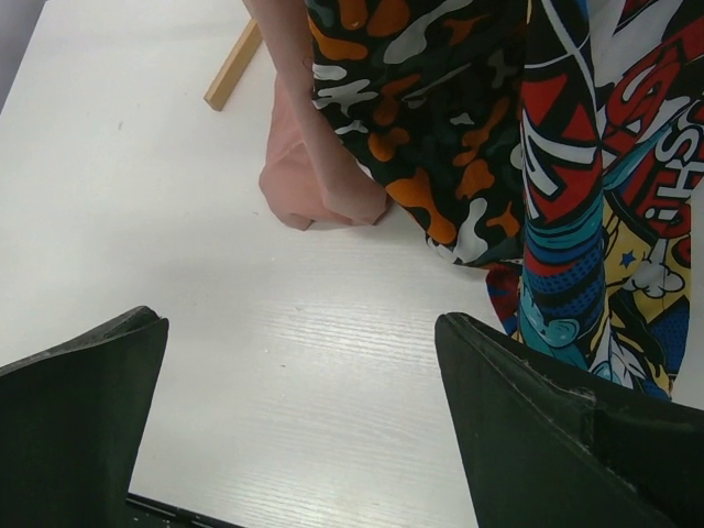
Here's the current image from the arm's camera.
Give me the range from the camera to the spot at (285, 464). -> around 16.7 inches
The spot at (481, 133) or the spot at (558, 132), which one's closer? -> the spot at (558, 132)
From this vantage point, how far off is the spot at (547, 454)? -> around 3.4 inches
